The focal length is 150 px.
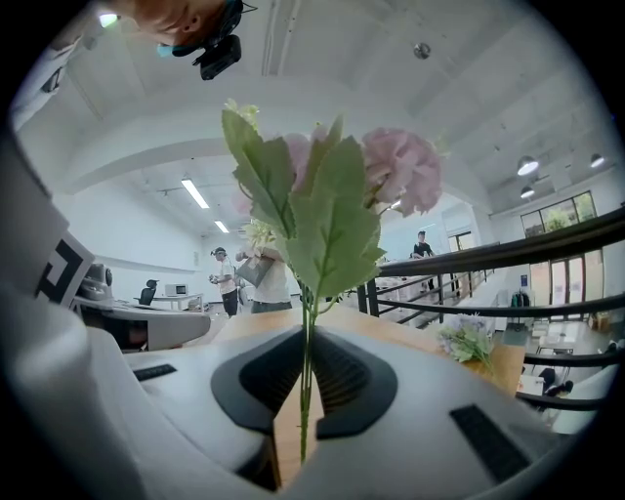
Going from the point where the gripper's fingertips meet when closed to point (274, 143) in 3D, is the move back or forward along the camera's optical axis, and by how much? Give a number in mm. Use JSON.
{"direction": "back", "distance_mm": 21}

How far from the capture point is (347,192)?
0.083 meters

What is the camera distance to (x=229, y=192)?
3346mm

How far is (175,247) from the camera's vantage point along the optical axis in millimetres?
3458

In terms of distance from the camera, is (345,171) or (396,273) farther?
(396,273)

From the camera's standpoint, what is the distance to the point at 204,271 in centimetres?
484.1

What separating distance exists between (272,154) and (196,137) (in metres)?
1.367

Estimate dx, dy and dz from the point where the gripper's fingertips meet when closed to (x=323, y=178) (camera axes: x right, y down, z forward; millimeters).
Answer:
(14, -95, -24)

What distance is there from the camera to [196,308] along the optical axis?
395.6cm

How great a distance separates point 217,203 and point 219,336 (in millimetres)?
4180

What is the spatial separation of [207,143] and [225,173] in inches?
83.58

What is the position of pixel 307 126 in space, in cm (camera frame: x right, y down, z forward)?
(-4.1, -109.5, 109.0)

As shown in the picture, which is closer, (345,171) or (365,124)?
(345,171)

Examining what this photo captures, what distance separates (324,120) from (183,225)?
516.2 cm

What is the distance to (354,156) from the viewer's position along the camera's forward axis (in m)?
0.079

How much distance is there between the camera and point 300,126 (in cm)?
106.6

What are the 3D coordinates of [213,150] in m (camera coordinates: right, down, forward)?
(-0.807, -0.805, 0.940)

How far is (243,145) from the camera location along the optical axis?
0.087 metres

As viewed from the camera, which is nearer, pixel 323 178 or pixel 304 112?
pixel 323 178

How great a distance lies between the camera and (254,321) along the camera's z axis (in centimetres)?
80.3

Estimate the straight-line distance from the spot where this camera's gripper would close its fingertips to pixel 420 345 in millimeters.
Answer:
482

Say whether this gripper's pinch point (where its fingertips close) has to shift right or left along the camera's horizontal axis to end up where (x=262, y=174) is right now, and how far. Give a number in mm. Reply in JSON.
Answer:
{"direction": "left", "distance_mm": 27}

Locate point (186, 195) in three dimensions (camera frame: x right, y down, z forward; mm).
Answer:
(-3124, -1318, 2876)

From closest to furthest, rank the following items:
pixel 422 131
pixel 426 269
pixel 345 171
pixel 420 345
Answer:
1. pixel 345 171
2. pixel 420 345
3. pixel 426 269
4. pixel 422 131

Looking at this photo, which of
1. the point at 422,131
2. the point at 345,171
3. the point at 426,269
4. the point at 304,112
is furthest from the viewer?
the point at 422,131

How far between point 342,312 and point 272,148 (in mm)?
961
